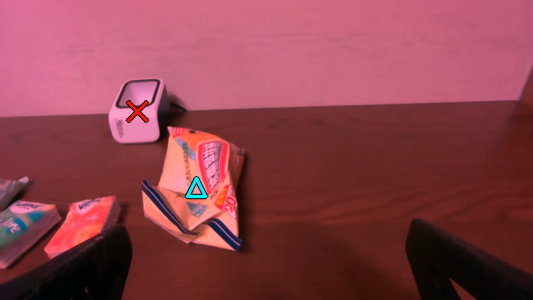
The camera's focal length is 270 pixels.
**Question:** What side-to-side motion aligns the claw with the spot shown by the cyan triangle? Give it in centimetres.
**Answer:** 8.4 to the left

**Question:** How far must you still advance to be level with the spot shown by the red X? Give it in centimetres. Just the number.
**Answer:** 38.4

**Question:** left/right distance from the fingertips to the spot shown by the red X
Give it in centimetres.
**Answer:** 22.4 to the left

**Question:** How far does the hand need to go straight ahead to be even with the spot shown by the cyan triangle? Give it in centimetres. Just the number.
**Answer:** 20.7

